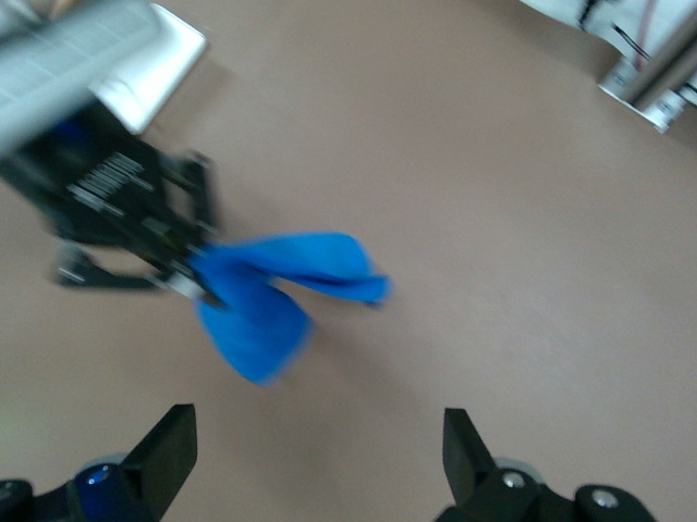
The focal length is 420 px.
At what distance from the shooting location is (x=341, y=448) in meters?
0.499

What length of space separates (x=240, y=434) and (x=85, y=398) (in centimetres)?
22.7

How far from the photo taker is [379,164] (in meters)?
0.534

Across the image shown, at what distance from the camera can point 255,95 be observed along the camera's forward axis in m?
0.577

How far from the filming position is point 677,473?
43.5cm

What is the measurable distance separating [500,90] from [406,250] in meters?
0.230

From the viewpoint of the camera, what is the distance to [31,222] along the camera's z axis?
0.614m

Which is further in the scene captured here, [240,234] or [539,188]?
[240,234]

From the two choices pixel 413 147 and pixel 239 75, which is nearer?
pixel 413 147

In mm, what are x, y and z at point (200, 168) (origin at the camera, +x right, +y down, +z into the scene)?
(-111, -70, 310)

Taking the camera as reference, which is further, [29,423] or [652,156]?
[29,423]

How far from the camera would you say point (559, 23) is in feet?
1.691

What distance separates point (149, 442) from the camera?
0.122 meters

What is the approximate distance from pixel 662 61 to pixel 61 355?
0.803m

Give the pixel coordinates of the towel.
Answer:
(273, 293)

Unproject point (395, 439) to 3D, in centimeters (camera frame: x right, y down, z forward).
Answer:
(5.2, 20.7, 48.9)

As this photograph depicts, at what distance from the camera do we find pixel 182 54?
594mm

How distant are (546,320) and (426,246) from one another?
160 mm
